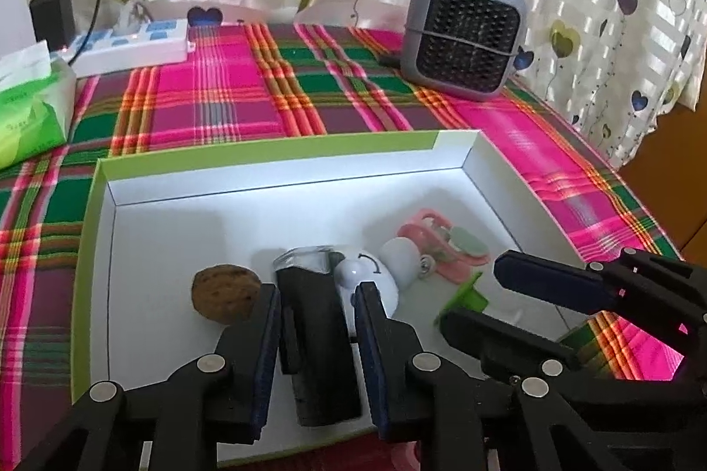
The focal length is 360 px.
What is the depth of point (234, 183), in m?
0.201
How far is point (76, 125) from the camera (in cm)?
23.8
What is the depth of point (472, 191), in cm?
23.7
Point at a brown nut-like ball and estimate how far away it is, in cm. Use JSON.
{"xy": [223, 294], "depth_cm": 13.7}
